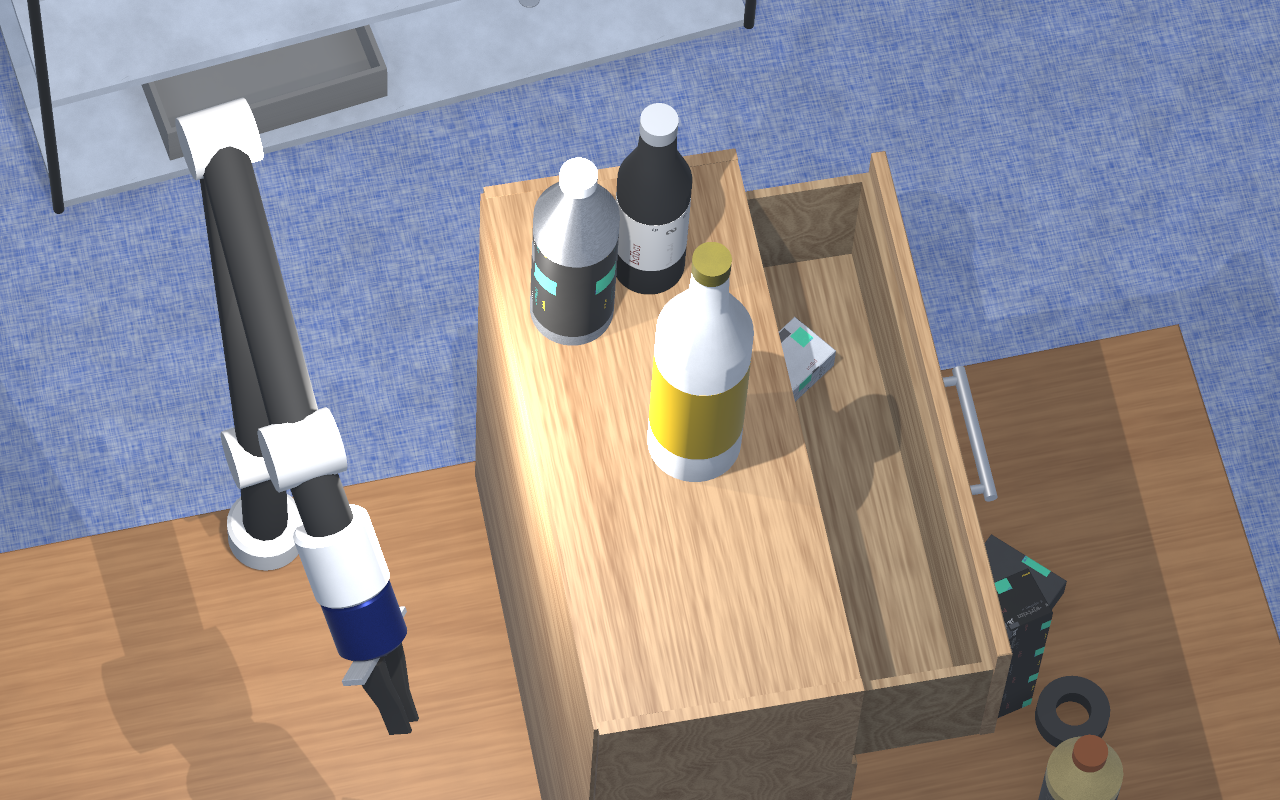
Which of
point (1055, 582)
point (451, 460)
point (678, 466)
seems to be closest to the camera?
point (678, 466)

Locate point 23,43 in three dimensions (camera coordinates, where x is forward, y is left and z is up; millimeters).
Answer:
(5929, 686, 396)

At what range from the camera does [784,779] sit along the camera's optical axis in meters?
4.33

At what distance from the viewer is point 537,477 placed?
4.30 m

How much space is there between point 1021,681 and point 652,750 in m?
0.59

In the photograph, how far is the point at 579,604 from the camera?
13.874ft

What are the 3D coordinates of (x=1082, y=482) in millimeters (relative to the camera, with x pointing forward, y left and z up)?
(4878, -405, -75)

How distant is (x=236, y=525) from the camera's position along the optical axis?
15.709 feet

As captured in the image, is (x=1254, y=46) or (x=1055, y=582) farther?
(x=1254, y=46)

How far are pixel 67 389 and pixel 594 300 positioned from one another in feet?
5.19

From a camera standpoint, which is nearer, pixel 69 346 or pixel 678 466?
pixel 678 466

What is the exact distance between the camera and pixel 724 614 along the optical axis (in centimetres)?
422.9

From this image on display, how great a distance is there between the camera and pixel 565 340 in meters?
4.33

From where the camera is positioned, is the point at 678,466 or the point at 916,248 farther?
the point at 916,248

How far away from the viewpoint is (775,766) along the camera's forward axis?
4.30 metres

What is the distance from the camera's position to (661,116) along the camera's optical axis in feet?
13.68

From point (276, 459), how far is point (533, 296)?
26.4 cm

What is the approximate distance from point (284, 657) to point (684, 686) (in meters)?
0.67

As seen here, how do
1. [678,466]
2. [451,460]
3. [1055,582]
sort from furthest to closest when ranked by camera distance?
[451,460] > [1055,582] > [678,466]

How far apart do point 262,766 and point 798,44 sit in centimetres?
154.3

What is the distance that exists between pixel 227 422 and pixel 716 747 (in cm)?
159.4

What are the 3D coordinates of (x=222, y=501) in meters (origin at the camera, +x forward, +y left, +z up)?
(5.692, 0.446, -0.108)

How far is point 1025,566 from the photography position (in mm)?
4807
